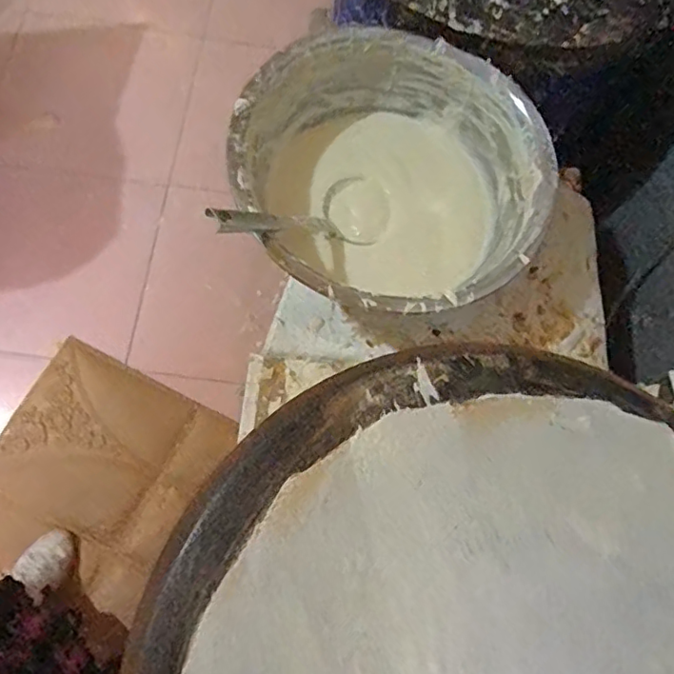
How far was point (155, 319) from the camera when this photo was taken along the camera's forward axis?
1.427 m

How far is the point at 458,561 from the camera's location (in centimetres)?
42.5

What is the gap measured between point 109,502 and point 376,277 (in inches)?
34.22

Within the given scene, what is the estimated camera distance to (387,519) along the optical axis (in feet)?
1.414

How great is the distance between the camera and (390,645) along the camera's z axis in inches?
15.81

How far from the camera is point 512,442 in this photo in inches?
18.24

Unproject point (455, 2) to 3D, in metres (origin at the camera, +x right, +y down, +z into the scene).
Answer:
(0.151, -0.427, 0.730)

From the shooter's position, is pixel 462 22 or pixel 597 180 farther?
pixel 597 180

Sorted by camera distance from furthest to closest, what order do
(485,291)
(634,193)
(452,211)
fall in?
(634,193), (452,211), (485,291)

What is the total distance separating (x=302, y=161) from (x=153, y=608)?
64.4 centimetres

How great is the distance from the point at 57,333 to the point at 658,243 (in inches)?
50.95

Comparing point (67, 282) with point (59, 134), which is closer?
point (67, 282)

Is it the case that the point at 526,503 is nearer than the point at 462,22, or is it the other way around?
the point at 526,503

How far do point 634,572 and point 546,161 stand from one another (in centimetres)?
51.0

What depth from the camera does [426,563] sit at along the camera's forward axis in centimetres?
42.3

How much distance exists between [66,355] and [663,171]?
1263mm

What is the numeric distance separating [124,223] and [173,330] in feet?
1.031

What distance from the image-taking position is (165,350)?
1412 millimetres

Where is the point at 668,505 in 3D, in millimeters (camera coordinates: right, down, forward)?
(264, 134, 455)

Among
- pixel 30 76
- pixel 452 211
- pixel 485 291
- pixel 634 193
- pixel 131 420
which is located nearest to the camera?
pixel 485 291

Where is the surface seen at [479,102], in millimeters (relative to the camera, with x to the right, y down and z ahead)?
(200, -330, 805)

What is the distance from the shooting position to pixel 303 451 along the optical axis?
447 mm

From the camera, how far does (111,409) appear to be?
132.9cm
